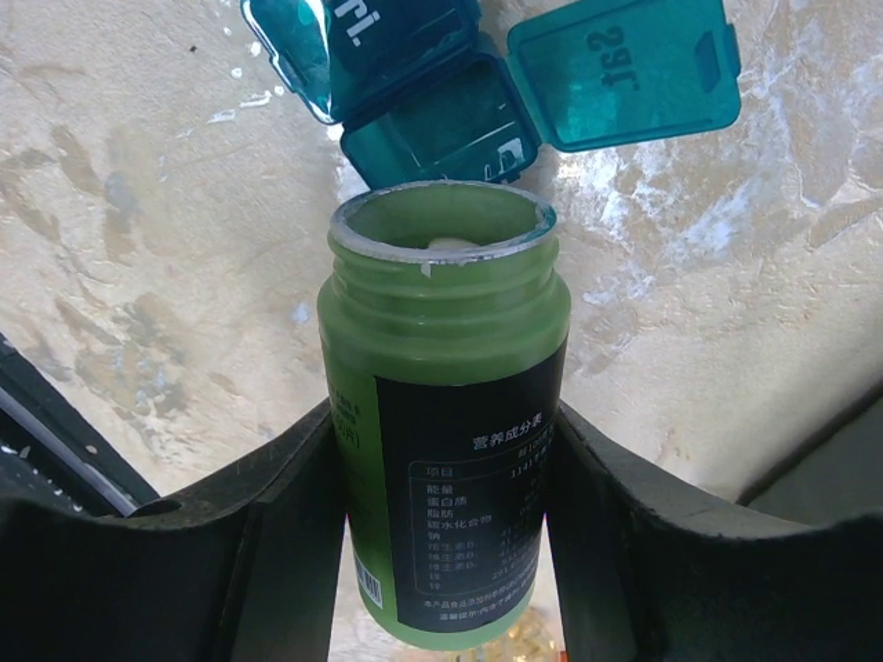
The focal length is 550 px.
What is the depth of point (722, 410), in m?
0.210
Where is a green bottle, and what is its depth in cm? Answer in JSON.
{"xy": [446, 331], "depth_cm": 8.7}
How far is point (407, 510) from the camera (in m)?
0.107
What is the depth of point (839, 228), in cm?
15.5
